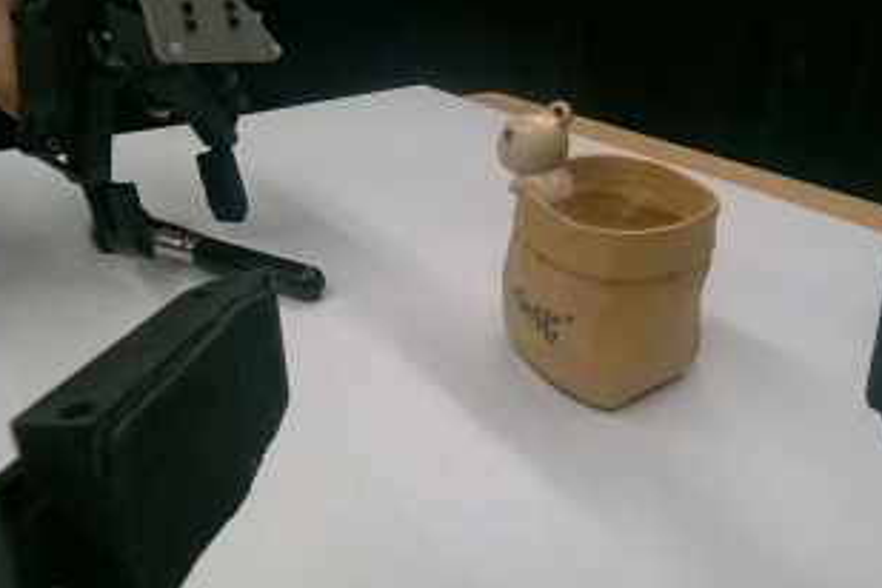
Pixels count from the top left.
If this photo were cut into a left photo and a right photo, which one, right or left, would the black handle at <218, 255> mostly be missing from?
Right.
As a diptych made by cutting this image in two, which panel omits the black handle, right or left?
Right.
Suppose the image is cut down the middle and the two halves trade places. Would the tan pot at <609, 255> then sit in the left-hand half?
Yes.
